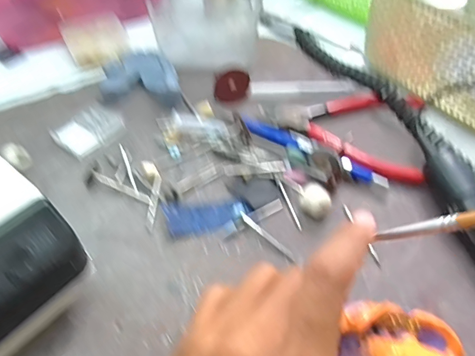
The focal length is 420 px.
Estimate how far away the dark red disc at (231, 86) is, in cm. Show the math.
Opposite edges: (214, 86), (249, 86)
Actual span: about 2.9 cm
Span in the image = 249 - 214 = 35 px
Depth = focal length * actual span / span in the image = 420 * 2.9 / 35 = 34.8 cm
